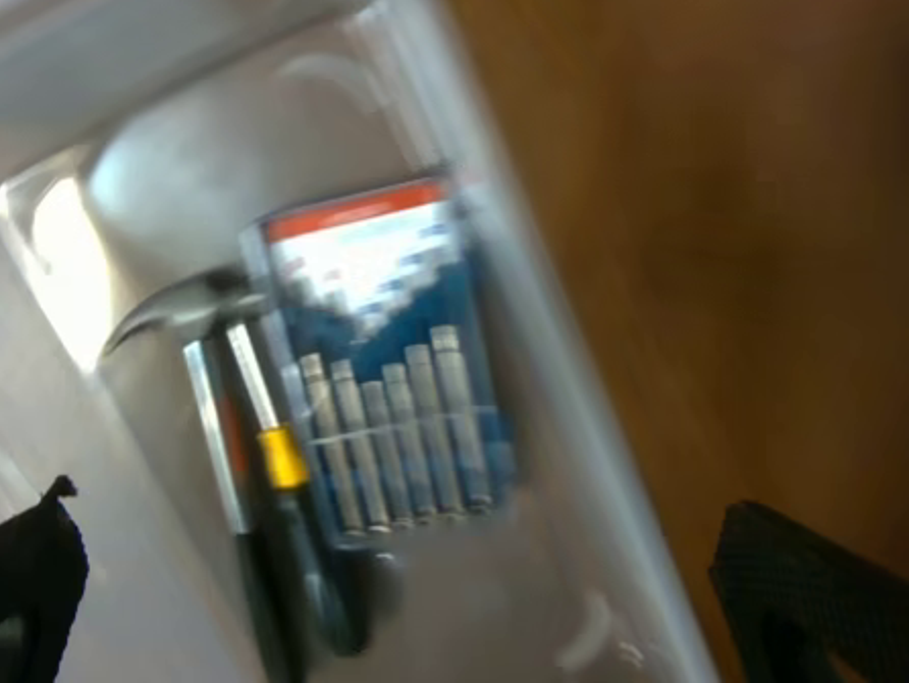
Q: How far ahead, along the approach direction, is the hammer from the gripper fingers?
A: 6.5 inches
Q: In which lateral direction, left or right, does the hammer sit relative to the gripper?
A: Left
